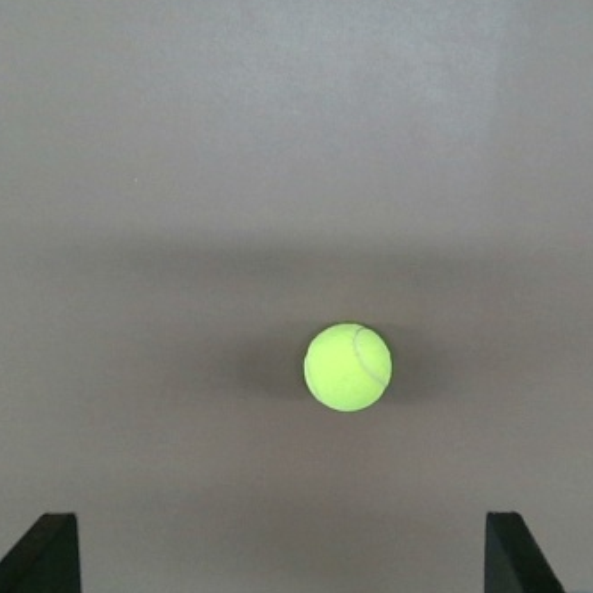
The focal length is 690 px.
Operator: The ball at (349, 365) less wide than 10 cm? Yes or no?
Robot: Yes
